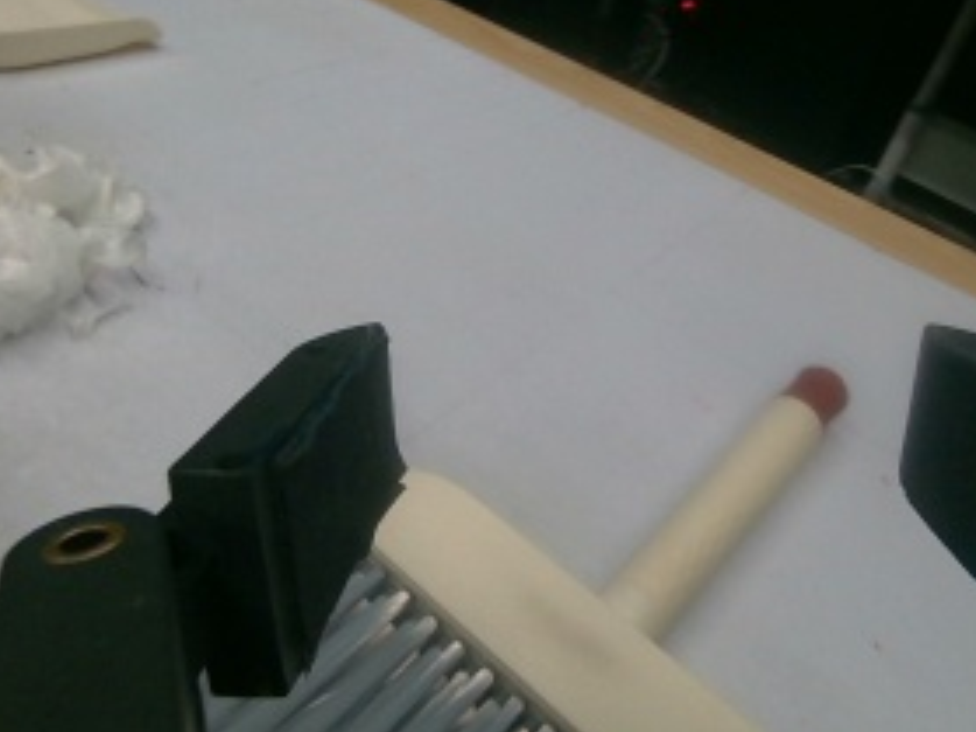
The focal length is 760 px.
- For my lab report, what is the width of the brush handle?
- Maybe 0.8 inches.
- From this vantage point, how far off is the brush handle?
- The depth is 8.9 inches.
